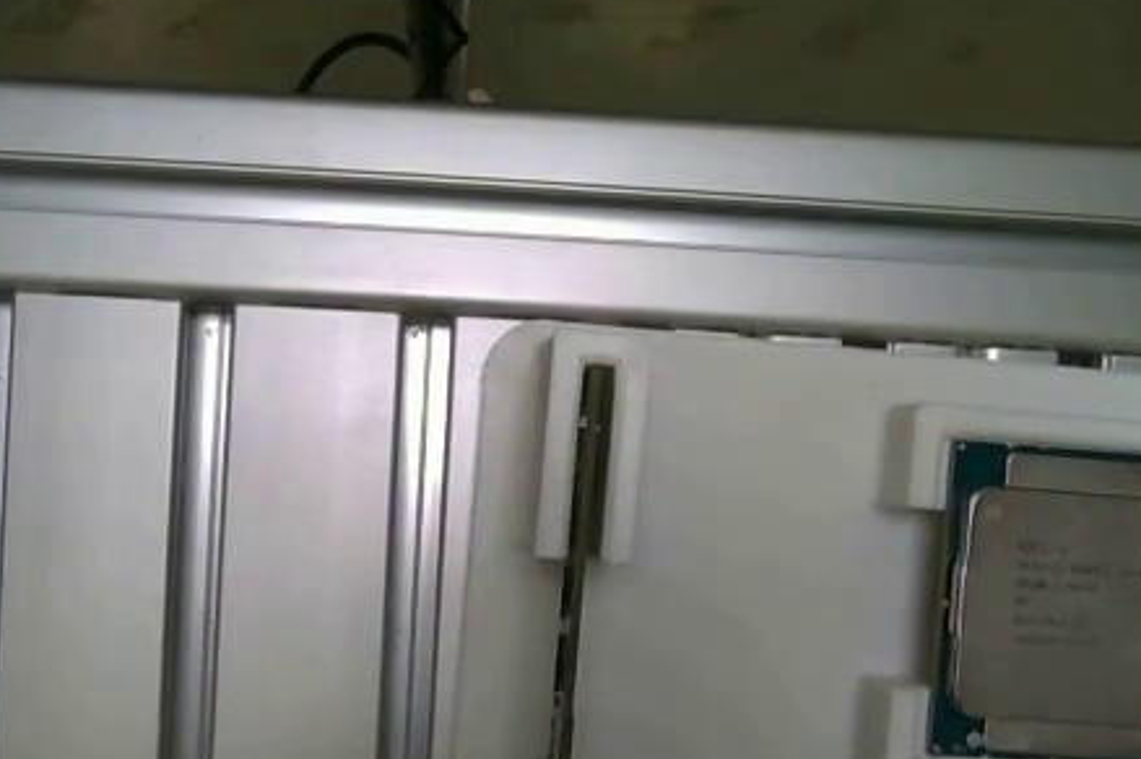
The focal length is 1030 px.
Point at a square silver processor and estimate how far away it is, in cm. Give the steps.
Position in the image: (1082, 593)
Edge pixels: (1072, 758), (1093, 496)
Span in the image = √((1093 − 1072)² + (758 − 496)²) = 263 px
Physical span ≈ 4.3 cm
Distance = focal length × physical span ÷ span in the image = 1030 × 4.3 ÷ 263 = 16.8 cm
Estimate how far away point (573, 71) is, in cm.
104.7
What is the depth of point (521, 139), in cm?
18.5
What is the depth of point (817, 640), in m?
0.177
